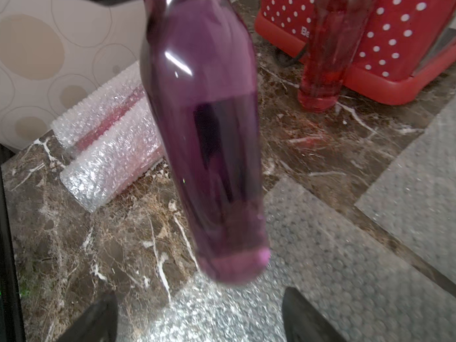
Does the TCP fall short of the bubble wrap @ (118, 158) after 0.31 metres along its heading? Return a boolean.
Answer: False
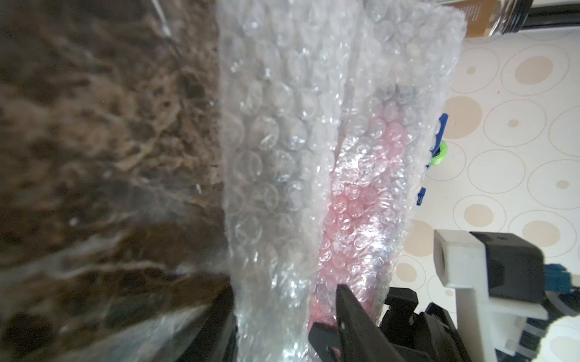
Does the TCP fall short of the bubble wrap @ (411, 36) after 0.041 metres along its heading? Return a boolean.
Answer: True
